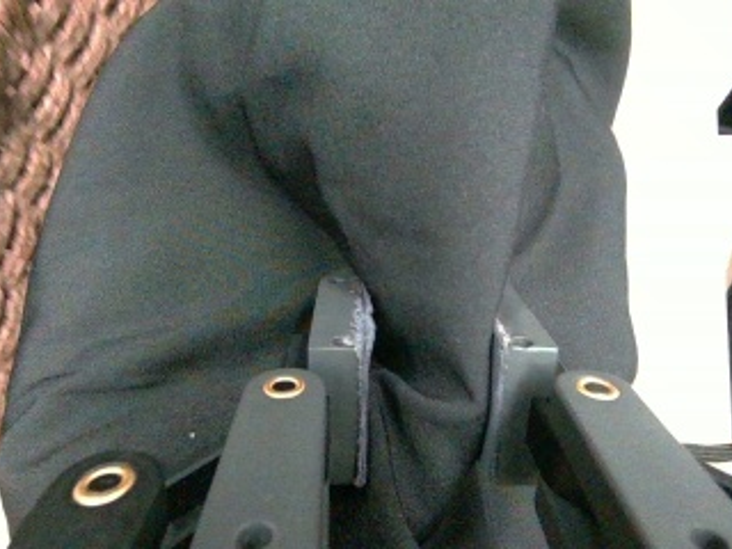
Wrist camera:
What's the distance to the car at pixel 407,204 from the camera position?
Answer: Not in this picture
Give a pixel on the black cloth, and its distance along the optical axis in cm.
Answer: 419,229, 8.4 centimetres
